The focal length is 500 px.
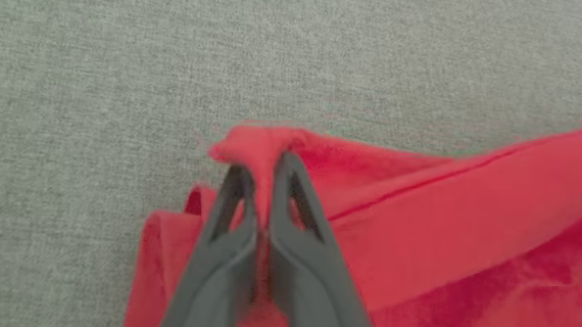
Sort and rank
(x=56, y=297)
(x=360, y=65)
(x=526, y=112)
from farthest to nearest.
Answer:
(x=526, y=112)
(x=360, y=65)
(x=56, y=297)

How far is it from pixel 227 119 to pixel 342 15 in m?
0.070

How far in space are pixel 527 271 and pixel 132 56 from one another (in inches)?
5.97

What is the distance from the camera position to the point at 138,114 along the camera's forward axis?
0.503ft

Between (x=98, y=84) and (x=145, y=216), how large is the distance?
4.5 centimetres

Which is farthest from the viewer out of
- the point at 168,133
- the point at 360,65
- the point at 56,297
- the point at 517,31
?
the point at 517,31

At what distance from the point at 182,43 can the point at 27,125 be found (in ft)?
0.187

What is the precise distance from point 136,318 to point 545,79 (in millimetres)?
195

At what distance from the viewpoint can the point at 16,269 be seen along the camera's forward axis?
128mm

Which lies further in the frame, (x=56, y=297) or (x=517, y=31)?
(x=517, y=31)

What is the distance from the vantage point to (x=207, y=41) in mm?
172

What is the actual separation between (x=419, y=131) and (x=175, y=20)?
0.097m

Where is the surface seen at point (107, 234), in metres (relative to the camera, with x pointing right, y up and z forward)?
(-0.052, -0.020, 0.138)

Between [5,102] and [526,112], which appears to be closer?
[5,102]

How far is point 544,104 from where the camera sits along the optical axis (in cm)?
21.8

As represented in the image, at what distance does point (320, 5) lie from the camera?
0.644 ft

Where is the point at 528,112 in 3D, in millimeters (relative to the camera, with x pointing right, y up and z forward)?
(97, 21, 212)

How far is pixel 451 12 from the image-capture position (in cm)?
22.2

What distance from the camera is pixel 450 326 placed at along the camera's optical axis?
0.163 meters

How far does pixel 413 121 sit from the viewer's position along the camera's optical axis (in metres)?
0.189

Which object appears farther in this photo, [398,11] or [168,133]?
[398,11]

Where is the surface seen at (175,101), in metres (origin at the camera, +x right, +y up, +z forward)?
(-0.038, 0.020, 0.159)

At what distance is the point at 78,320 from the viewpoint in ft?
0.424
